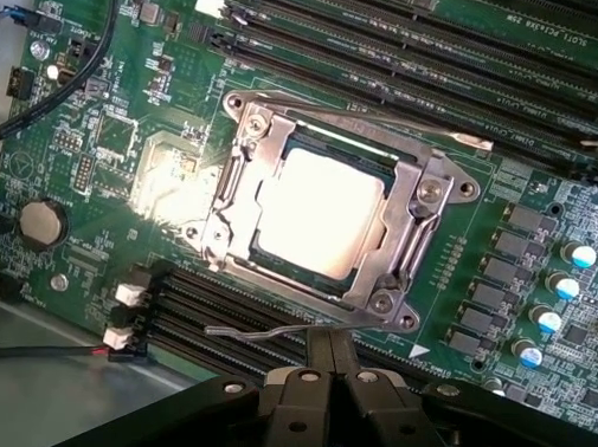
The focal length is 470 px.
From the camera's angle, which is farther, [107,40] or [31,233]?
[31,233]

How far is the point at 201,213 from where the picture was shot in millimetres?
192

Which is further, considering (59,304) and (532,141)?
(59,304)

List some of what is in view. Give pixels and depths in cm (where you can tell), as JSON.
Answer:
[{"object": "cpu", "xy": [322, 214], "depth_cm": 17.5}, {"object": "thin wire lever", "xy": [257, 336]}]

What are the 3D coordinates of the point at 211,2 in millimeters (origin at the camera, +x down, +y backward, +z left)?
(-76, -159, 30)

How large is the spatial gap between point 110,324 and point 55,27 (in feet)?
0.423

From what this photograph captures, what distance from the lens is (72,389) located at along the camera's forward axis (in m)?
0.176

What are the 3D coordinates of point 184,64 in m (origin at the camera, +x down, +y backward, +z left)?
(-0.063, -0.183, 0.045)

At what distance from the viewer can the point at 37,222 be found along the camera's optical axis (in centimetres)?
20.0

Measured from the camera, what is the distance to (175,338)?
201 mm

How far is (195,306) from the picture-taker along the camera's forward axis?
7.66 inches

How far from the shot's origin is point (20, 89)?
0.191 m

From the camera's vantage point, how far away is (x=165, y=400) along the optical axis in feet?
0.318

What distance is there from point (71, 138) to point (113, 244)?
4.8cm

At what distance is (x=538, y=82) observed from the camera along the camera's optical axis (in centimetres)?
16.1

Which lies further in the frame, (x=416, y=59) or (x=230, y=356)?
(x=230, y=356)

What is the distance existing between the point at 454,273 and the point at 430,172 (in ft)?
0.132

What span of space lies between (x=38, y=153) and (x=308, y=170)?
0.121 metres
